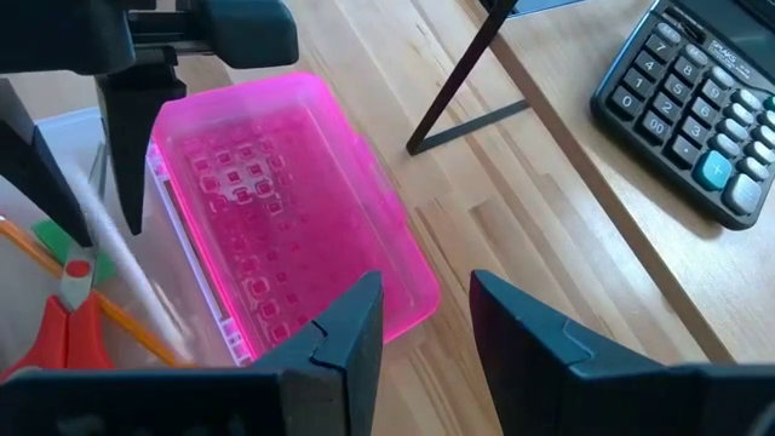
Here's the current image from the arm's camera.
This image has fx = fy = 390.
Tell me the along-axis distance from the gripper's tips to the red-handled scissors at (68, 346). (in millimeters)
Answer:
84 millimeters
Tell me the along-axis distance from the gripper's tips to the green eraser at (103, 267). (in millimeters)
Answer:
119 millimeters
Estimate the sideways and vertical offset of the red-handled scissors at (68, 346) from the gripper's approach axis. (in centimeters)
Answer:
left 19.4 centimeters / down 8.8 centimeters
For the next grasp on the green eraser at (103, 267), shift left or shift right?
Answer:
left
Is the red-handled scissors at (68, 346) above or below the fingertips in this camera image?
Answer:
below
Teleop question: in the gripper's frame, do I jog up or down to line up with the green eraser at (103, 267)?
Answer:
down
